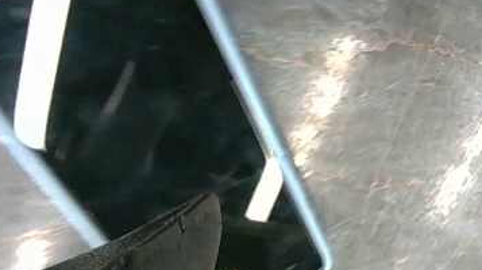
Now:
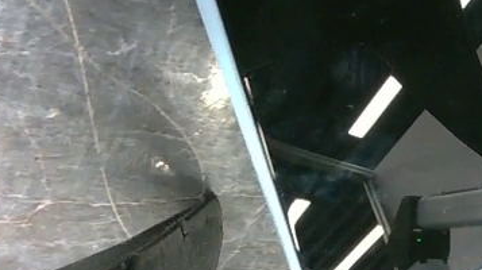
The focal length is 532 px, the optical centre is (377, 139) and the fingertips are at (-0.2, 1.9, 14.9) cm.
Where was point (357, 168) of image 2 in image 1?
[137, 190]
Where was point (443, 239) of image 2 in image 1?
[256, 248]
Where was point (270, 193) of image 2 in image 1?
[79, 219]
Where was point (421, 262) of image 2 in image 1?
out of view
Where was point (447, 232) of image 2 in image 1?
[259, 242]
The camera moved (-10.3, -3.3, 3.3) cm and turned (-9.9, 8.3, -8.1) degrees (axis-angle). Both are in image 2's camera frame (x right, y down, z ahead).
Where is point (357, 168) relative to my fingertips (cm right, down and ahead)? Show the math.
Match in image 1: (137, 190)
Lens distortion: small
Without the rotation = (137, 190) rotated by (9.9, -8.3, 8.1) degrees = (37, 55)
Disparity in x = 37 - 357 = -320 px
Pixels from centre = 37 - 377 = -340 px
Depth = (focal length * move right - pixels from centre * move ahead) / disparity = (532 * (-10.3) - (-340) * 3.3) / (-320) = (-5479.6 - (-1122)) / (-320) = -4357.6 / (-320) = 13.6 cm
Right of the camera = (x - centre x) * depth / focal length = (357 - 377) * 13.6 / 532 = -0.5 cm
Down from the camera = (y - centre y) * depth / focal length = (168 - 139) * 13.6 / 532 = 0.7 cm
Offset = (right, down, depth) - fingertips = (-0.5, 0.7, 13.6) - (-0.2, 1.9, 14.9) = (-0.3, -1.2, -1.3) cm
Between the fingers? maybe
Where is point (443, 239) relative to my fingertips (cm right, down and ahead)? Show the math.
Match in image 1: (256, 248)
Lens distortion: small
Without the rotation = (256, 248) rotated by (9.9, -8.3, 8.1) degrees = (166, 133)
Disparity in x = 166 - 443 = -277 px
Pixels from centre = 166 - 377 = -211 px
Depth = (focal length * move right - pixels from centre * move ahead) / disparity = (532 * (-10.3) - (-211) * 3.3) / (-277) = (-5479.6 - (-696.3)) / (-277) = -4783.3 / (-277) = 17.3 cm
Right of the camera = (x - centre x) * depth / focal length = (443 - 377) * 17.3 / 532 = 2.1 cm
Down from the camera = (y - centre y) * depth / focal length = (239 - 139) * 17.3 / 532 = 3.3 cm
Offset = (right, down, depth) - fingertips = (2.1, 3.3, 17.3) - (-0.2, 1.9, 14.9) = (2.3, 1.4, 2.4) cm
Between the fingers? no
